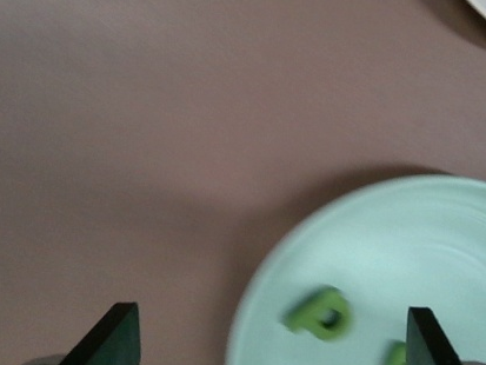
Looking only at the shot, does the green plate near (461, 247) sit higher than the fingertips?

yes

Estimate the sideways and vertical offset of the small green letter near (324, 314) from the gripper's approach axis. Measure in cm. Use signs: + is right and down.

2.2, 2.8

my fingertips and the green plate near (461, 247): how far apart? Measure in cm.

12.2

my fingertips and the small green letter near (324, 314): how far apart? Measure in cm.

8.2

